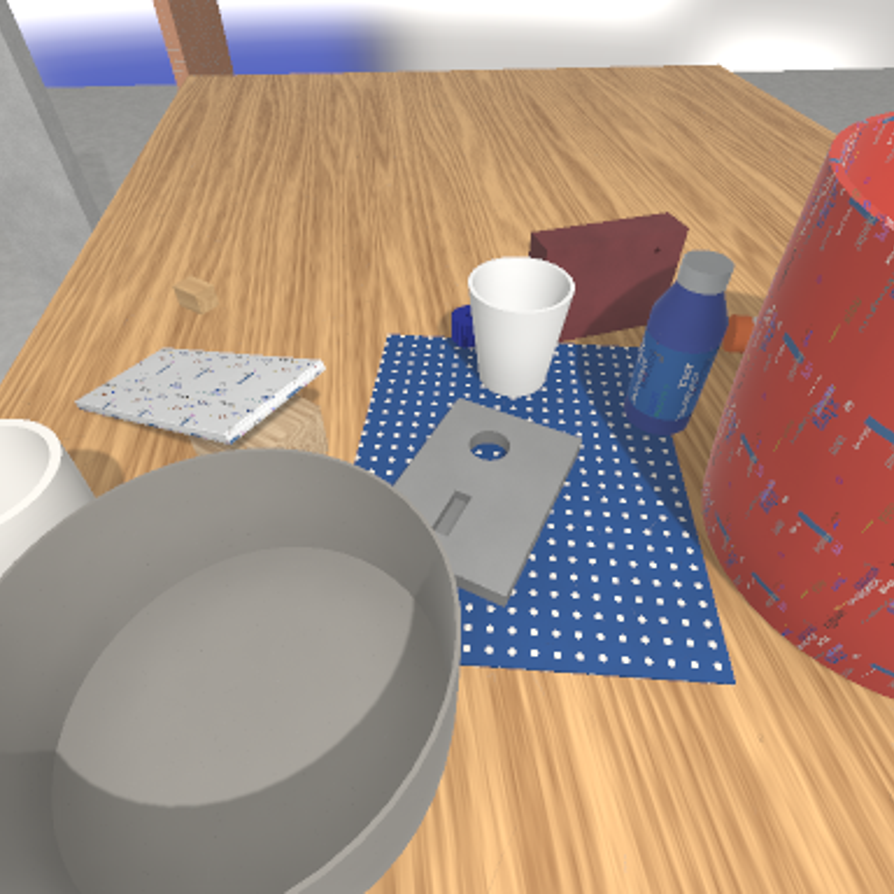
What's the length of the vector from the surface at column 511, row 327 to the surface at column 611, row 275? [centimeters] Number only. 13
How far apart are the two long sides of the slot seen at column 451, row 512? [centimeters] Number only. 1
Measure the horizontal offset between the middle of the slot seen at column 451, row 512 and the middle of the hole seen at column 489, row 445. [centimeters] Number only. 6
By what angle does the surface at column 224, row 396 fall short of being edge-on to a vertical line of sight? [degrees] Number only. 70
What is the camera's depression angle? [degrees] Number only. 46
